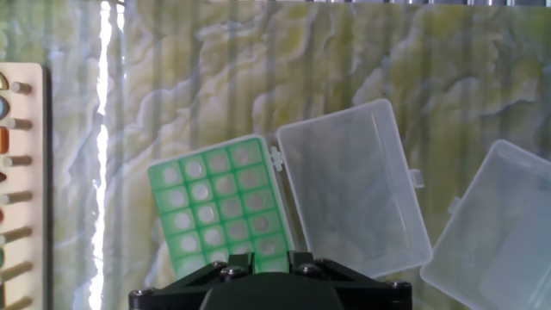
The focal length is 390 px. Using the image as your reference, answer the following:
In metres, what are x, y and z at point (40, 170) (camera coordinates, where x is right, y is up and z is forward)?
(-0.251, -0.020, 0.413)

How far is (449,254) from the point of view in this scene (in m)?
0.401

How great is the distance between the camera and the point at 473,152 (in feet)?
1.311

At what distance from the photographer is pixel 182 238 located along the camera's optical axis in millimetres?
278

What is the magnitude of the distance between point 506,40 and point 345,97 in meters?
0.171

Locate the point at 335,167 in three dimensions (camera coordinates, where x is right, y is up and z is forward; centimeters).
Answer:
(6.0, -1.7, 40.6)

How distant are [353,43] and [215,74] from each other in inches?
5.80

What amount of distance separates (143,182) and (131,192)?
0.017m

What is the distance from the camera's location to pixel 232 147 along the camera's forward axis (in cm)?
27.7

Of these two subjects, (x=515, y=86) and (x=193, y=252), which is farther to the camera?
(x=515, y=86)

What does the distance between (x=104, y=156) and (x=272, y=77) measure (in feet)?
0.651

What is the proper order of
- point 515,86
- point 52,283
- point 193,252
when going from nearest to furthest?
point 193,252, point 515,86, point 52,283

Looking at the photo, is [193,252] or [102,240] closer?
[193,252]

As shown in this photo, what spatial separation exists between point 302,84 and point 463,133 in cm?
17.2

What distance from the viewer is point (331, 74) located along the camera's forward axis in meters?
0.405

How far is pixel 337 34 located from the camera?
1.325 ft

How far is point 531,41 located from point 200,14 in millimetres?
341

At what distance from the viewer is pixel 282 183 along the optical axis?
0.408m

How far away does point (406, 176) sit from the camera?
40.3 centimetres

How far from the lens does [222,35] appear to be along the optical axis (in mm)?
410

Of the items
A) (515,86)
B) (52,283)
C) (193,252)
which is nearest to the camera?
(193,252)

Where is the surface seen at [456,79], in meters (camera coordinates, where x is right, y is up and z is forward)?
(0.182, 0.073, 0.399)
